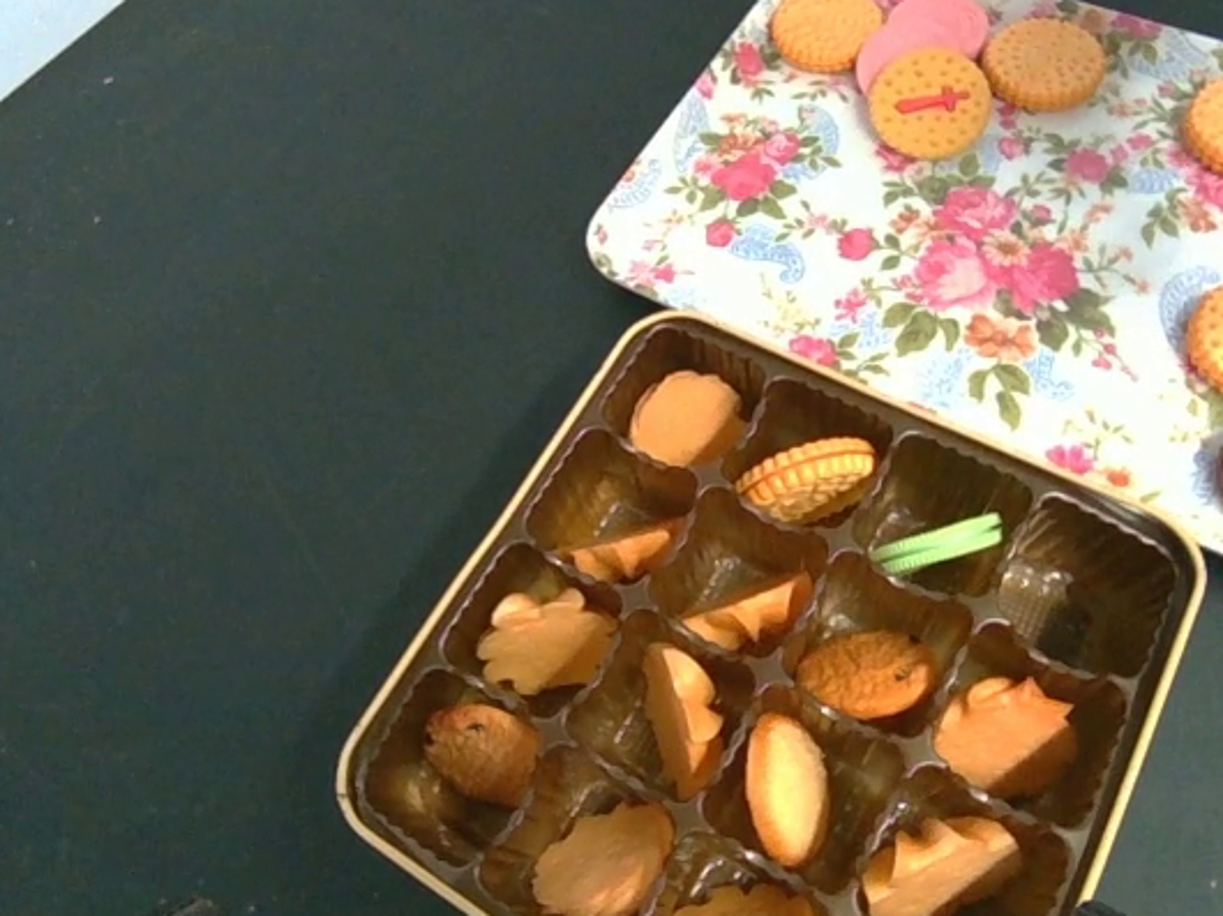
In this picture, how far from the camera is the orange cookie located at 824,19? 436mm
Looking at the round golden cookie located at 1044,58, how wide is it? 49mm
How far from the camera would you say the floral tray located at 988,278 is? 374mm
